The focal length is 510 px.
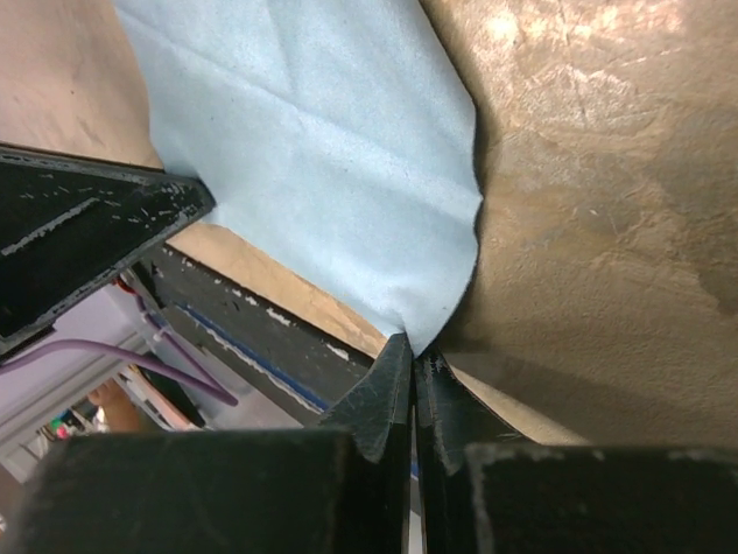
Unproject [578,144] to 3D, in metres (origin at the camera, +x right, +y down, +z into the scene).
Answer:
(0.032, -0.020, 0.073)

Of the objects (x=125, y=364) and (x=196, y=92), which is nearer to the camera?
(x=196, y=92)

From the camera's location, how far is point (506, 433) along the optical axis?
7.7cm

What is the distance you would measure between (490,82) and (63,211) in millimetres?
155

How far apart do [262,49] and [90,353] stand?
744mm

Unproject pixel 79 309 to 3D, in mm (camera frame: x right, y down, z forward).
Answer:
(-400, 46, 742)

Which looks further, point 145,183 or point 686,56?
point 145,183

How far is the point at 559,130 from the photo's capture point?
0.07m

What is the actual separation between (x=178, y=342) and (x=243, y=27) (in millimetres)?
432

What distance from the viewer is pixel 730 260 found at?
0.07 meters

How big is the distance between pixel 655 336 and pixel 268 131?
0.11 m

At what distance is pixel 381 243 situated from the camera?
12.9 cm

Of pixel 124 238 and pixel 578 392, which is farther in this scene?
pixel 124 238

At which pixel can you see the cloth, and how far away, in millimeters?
[311, 149], 127 millimeters

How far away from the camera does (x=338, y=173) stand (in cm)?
12.5

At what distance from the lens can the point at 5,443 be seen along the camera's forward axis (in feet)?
2.31

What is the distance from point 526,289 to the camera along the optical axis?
0.10 m

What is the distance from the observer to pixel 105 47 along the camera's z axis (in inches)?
7.46
